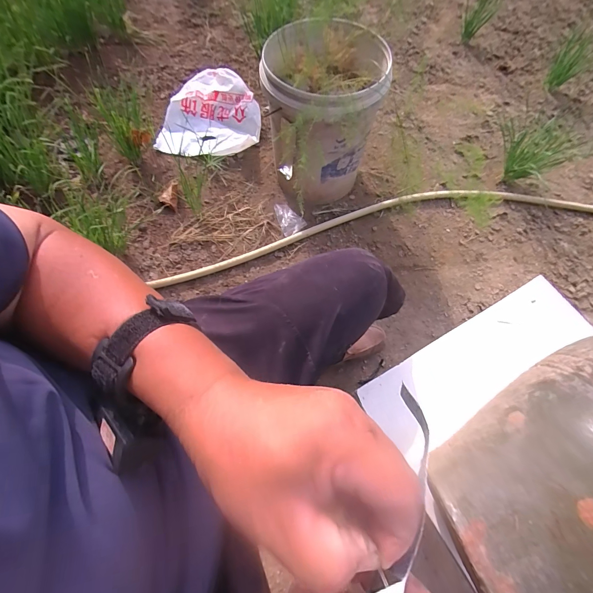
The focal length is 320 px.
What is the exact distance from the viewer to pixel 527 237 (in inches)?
37.71

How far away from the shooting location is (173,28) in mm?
1375

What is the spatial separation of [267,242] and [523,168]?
0.790m

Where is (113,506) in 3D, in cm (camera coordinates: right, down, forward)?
(-11.8, 13.6, 20.6)

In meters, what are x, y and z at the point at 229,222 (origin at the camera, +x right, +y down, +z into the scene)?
(-0.202, -0.221, 0.958)

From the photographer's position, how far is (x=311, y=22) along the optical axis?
0.677 m

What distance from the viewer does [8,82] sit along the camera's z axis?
0.908 meters

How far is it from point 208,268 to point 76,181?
0.532m

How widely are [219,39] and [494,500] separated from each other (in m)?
1.578

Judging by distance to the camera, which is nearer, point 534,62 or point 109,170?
point 109,170

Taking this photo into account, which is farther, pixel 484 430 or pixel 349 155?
pixel 349 155

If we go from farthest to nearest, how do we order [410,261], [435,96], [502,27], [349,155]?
[502,27], [435,96], [410,261], [349,155]

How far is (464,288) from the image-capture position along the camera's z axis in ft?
2.935

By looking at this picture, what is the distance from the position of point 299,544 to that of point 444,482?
0.206m

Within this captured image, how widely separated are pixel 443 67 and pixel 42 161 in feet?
4.666

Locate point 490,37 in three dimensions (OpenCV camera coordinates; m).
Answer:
(0.771, -1.029, 1.268)

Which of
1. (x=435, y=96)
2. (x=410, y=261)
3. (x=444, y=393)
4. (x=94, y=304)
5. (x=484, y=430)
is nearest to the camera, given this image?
(x=94, y=304)

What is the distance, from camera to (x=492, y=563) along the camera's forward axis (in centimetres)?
24.5

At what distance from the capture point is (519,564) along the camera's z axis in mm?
237

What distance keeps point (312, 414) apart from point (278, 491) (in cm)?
3.6

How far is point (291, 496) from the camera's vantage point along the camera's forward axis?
143 mm

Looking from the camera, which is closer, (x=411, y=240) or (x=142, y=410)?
(x=142, y=410)

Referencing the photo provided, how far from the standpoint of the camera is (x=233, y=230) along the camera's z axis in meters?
0.949
